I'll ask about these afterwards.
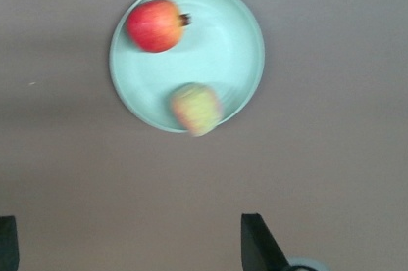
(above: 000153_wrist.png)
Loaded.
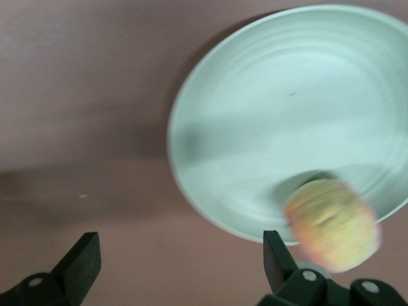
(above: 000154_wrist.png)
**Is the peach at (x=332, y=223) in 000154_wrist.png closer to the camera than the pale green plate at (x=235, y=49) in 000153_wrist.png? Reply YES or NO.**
YES.

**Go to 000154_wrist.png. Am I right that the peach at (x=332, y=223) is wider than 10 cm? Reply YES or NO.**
NO.

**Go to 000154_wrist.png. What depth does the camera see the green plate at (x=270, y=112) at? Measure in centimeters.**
Around 24.4 cm.

